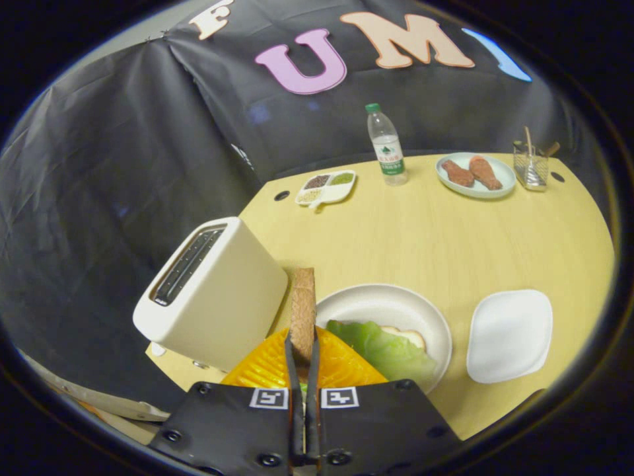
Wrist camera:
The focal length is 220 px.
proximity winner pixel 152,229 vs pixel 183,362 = Pixel 183,362
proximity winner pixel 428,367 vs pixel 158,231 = Pixel 428,367
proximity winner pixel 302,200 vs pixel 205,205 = Pixel 302,200
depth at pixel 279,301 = 0.332 metres
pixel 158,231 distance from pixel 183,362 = 0.525 metres
